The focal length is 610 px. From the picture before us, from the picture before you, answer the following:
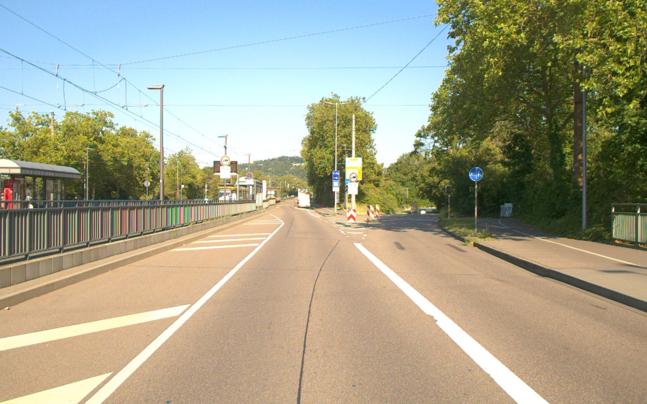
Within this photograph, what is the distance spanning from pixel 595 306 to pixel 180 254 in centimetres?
1125

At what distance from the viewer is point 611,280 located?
11521mm

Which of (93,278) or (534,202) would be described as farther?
(534,202)

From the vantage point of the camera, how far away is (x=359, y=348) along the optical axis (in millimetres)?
6535

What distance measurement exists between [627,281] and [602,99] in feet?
33.5

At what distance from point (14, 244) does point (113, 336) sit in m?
3.81

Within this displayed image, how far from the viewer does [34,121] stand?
68137mm

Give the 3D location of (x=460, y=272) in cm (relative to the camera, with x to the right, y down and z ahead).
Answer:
(314, 154, 1408)

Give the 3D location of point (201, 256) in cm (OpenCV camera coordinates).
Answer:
(-328, 141, 1648)

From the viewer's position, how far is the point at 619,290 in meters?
10.3

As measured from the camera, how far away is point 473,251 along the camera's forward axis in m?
20.8

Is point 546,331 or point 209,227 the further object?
point 209,227

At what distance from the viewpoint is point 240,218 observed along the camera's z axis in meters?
40.7

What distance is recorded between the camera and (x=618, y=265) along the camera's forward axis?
1421 centimetres

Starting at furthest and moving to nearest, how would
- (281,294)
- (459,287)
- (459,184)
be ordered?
(459,184) > (459,287) > (281,294)

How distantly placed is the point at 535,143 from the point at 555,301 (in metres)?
37.7

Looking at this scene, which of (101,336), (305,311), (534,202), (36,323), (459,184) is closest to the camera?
(101,336)

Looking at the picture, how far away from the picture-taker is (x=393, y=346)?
6559 millimetres

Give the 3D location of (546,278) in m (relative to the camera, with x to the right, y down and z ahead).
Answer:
(4.82, 1.58, 13.26)

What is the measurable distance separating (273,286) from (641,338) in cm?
596

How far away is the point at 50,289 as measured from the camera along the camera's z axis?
969 centimetres

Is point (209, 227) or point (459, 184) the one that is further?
point (459, 184)

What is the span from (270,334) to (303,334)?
0.46m
